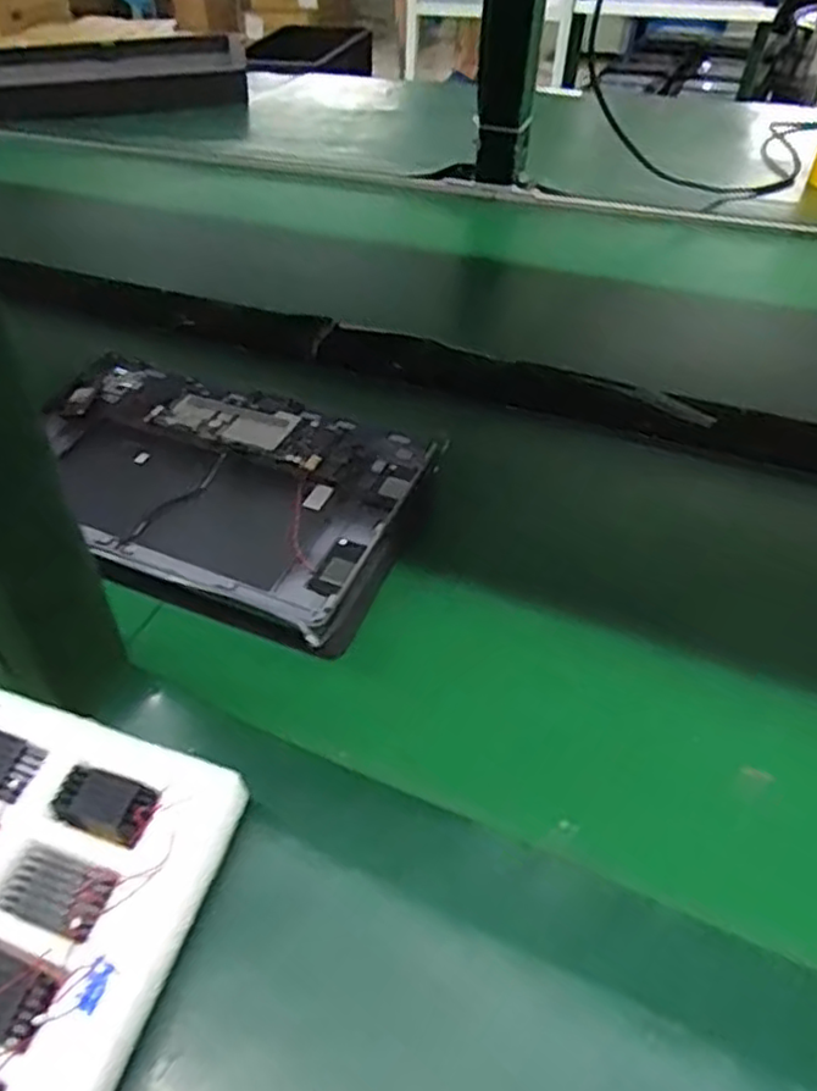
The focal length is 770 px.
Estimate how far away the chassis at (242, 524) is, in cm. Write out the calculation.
Opposite edges: (44, 415), (403, 542)
Physical size ≈ 22.8 cm
Size in the image = √((403 − 44)² + (542 − 415)²) = 381 px
Distance = focal length × physical size / size in the image = 770 × 22.8 / 381 = 46.1 cm
